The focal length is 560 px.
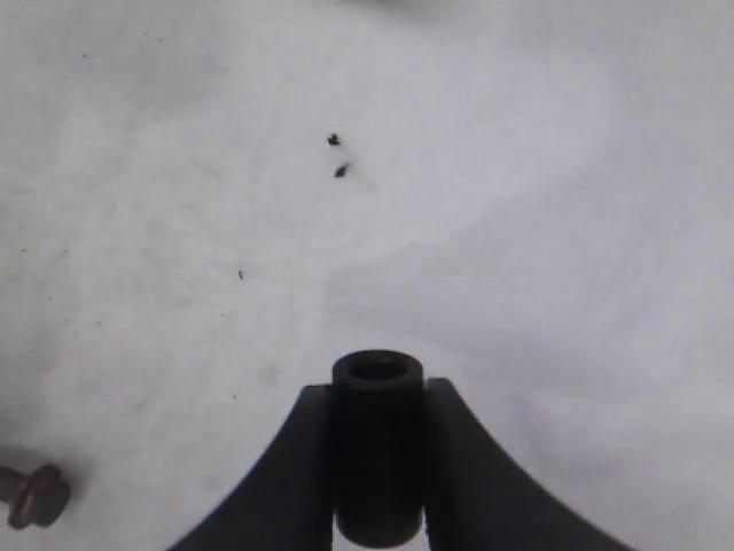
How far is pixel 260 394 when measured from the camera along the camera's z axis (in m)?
0.19

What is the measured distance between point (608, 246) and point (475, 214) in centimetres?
4.5

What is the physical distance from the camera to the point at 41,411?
0.636 ft

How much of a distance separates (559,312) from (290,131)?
107mm

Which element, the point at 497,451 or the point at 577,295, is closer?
the point at 497,451

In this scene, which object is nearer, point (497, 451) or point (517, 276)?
point (497, 451)

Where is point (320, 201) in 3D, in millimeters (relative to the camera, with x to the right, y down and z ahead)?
(-16, -16, 184)

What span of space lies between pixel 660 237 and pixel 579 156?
0.04 metres

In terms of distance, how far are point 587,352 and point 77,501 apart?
0.601ft

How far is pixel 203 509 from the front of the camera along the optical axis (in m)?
0.20

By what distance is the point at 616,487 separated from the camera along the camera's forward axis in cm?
19.5

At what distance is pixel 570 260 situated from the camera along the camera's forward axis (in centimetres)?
18.6

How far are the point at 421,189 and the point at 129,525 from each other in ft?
0.51

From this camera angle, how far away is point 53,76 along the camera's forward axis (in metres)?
0.18

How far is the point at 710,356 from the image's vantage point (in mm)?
189

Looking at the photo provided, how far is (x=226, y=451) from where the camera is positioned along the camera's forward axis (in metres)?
0.20

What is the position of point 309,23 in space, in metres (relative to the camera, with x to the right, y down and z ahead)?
(-0.019, -0.071, 0.176)

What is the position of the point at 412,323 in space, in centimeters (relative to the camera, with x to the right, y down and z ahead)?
(1.5, 2.4, 18.9)

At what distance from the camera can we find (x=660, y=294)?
18.7 cm

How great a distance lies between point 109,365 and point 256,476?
13.0cm
